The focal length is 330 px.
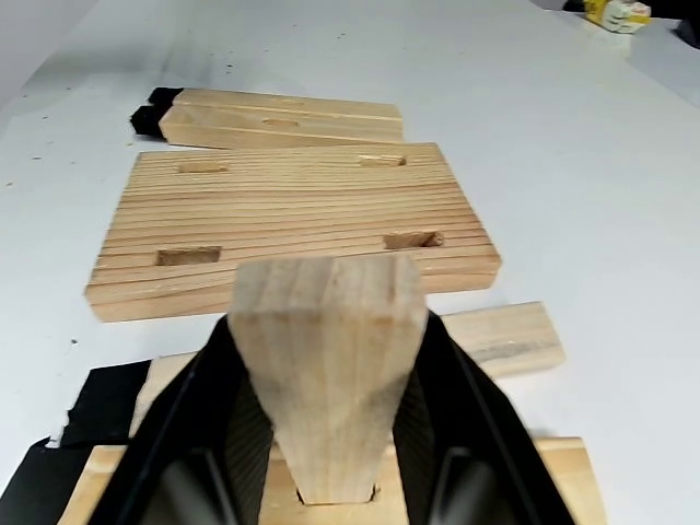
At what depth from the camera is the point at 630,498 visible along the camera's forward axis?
0.136m

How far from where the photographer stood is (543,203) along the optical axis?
0.248 meters

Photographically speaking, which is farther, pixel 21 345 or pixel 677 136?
pixel 677 136

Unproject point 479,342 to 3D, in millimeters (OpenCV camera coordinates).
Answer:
(66, 29, 158)

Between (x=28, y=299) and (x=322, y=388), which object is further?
(x=28, y=299)

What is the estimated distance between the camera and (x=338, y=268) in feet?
0.206

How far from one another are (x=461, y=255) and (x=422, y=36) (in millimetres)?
412

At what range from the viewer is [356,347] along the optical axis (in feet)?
0.203

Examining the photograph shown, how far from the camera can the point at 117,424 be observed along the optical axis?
137 millimetres

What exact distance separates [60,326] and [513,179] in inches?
12.53

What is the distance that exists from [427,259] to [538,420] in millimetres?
94

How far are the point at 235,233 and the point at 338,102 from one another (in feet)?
0.592

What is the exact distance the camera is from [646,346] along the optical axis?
0.180m

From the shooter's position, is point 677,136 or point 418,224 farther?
point 677,136

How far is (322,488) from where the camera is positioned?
4.09 inches

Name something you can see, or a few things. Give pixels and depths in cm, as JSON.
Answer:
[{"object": "leg beneath", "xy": [575, 485], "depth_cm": 13.1}]

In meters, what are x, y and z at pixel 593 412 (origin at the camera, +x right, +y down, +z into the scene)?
(0.120, 0.062, 0.157)

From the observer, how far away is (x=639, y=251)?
0.222m
